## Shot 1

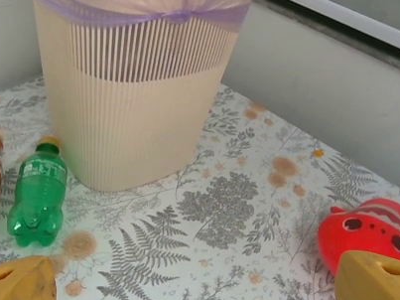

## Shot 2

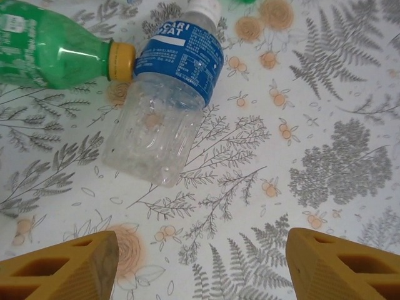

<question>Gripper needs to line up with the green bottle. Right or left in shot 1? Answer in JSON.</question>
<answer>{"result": "left"}</answer>
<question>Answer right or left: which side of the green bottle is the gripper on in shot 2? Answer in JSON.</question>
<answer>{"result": "right"}</answer>
